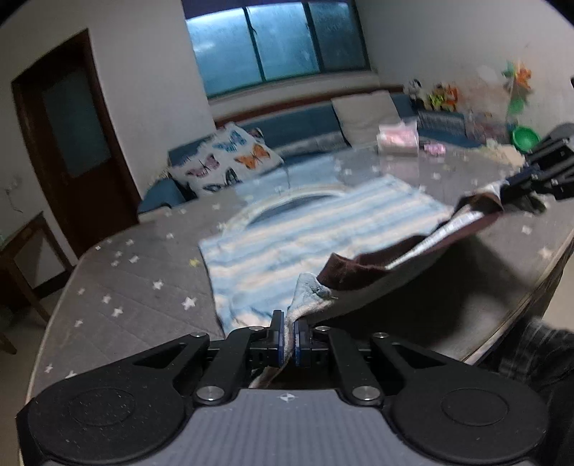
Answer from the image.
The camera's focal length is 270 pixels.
<question>Can you tell me which is farther away, pixel 98,130 or pixel 250,45?</question>
<answer>Pixel 250,45</answer>
<question>What's the range from the camera to pixel 343,33? No need to be exact.</question>
<answer>2.3 m</answer>
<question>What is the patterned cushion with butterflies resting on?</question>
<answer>the blue sofa</answer>
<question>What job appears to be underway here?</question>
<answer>A piece of clothing or cloth is being folded or spread out on a table.</answer>
<question>For this image, is the camera closer to the butterfly pillow at 230,161 or not, when compared with pixel 321,49? Yes or no?</question>
<answer>Yes</answer>
<question>Which lies at a shorter distance from the camera: the grey star-patterned table at 136,272 or the brown collar at 362,272?</question>
<answer>The brown collar</answer>
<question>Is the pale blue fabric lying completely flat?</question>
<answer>No, part of it is lifted up off the table.</answer>
